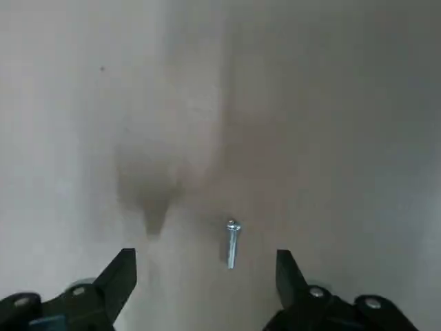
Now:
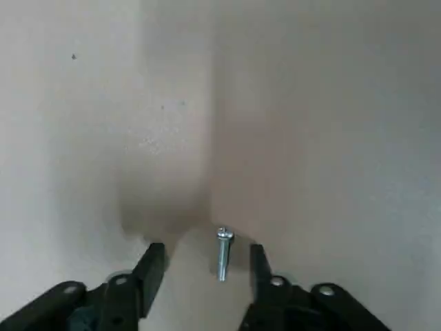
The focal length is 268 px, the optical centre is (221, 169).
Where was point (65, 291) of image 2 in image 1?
on the gripper
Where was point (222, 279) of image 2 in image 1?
[230, 267]
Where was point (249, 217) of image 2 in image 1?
[256, 207]
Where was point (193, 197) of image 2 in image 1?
[204, 188]
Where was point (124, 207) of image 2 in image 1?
[138, 198]
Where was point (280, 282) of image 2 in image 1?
on the gripper
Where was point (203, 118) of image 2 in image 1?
[214, 114]
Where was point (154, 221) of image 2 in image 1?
[167, 210]
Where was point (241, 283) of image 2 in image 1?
[248, 270]
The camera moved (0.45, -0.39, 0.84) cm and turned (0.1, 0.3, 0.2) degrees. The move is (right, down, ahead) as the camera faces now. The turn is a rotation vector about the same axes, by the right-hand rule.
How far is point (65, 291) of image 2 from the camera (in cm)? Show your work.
In image 1: it moves with the camera, so can't triangulate
Estimated depth ≈ 9.8 cm
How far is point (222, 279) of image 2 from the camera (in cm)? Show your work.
In image 1: (230, 267)
Lens distortion: small
Without the rotation = (230, 267) rotated by (-0.1, -0.3, -0.2) degrees = (229, 267)
Disparity in y = 267 - 279 = -12 px
Pixels from centre = 267 - 169 = 98 px
Depth = (focal length × move down - pixels from centre × move ahead) / disparity = (268 × (-0.39) - 98 × 0.84) / (-12) = (-104.52 - 82.32) / (-12) = -186.84 / (-12) = 15.6 cm
